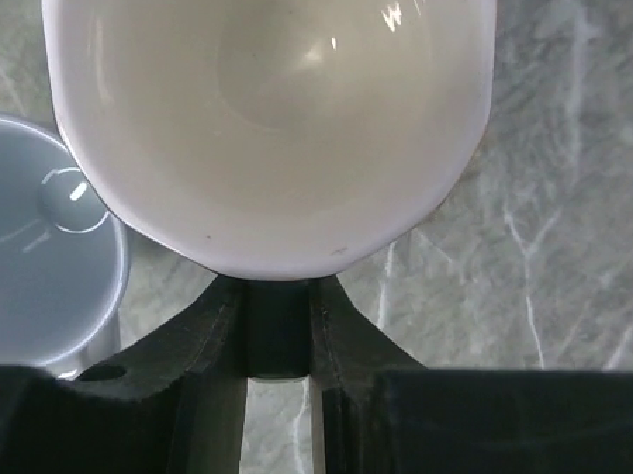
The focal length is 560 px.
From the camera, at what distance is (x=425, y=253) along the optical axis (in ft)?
0.927

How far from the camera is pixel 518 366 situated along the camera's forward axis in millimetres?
303

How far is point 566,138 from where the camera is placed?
27.2 cm

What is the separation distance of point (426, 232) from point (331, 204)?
18.2 centimetres

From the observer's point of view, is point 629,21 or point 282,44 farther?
point 629,21

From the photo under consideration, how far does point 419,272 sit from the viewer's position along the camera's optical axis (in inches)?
11.22

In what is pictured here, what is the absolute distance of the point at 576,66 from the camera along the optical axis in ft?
0.865

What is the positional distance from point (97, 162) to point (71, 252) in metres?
0.159

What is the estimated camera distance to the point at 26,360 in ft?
0.593

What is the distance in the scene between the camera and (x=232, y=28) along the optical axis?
10.9 centimetres

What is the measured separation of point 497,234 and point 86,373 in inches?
9.54

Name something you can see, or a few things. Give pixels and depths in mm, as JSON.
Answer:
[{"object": "mug", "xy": [275, 52], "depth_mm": 113}]

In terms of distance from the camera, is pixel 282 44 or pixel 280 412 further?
pixel 280 412

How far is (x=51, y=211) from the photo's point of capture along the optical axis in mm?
244

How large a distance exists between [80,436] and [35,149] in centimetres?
17.3

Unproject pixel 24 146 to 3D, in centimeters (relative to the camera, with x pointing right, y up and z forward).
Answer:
(-10.0, 3.1, 18.4)

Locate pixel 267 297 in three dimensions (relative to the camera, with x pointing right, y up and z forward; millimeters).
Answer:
(-10, -13, 118)

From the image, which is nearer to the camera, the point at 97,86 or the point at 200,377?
the point at 200,377
